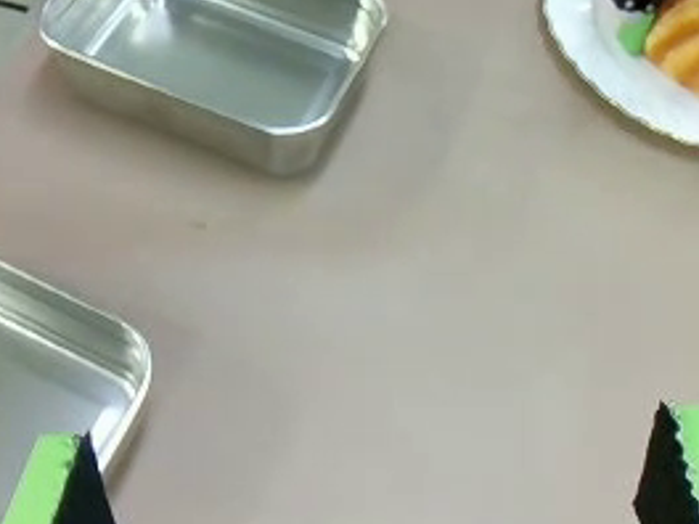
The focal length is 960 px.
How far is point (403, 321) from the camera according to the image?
0.51 metres

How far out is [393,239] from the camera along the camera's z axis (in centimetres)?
53.2

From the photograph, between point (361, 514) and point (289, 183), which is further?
point (289, 183)

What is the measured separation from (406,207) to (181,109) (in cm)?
13.7

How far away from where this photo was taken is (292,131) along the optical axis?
1.614ft

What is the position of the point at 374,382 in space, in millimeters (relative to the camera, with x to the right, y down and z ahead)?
(13, 62, 488)

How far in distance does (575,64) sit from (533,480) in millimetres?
271

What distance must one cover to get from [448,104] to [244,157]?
5.45 inches

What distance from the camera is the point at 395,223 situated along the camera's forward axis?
53.7cm

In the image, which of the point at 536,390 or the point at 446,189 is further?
the point at 446,189

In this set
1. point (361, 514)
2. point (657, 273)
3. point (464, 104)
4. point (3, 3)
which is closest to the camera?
point (361, 514)

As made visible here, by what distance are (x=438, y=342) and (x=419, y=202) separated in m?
0.09

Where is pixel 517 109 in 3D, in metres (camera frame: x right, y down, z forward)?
(0.105, -0.094, 0.587)

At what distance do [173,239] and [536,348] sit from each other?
20.4 cm

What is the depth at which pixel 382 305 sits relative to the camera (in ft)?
1.67

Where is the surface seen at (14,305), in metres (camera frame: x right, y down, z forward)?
(-0.164, 0.023, 0.453)

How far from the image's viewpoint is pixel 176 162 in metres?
0.54

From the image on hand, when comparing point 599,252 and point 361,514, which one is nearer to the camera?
point 361,514

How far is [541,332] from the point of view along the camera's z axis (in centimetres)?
51.1

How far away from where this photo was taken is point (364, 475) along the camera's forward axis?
46.3 centimetres

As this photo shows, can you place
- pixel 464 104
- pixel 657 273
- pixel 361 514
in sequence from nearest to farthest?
1. pixel 361 514
2. pixel 657 273
3. pixel 464 104

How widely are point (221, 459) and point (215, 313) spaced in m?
0.08

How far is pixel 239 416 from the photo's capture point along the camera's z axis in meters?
0.47
